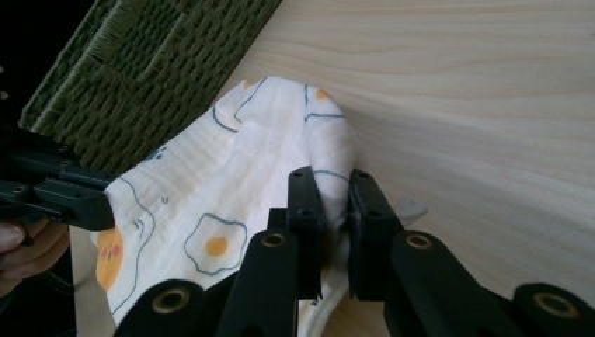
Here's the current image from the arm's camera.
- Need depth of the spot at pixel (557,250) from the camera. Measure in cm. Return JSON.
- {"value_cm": 11.3}
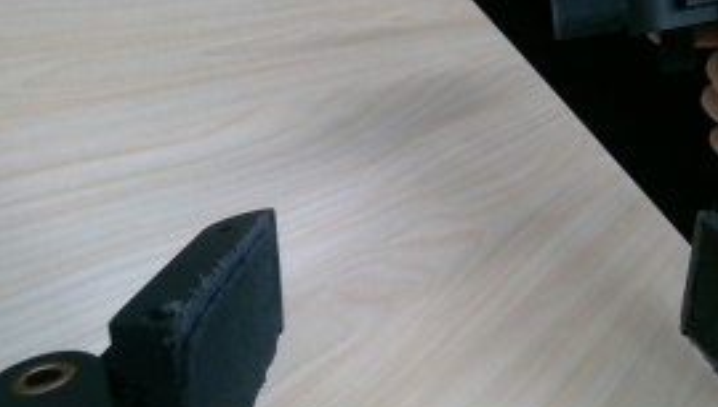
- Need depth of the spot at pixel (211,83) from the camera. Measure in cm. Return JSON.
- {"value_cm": 35.7}
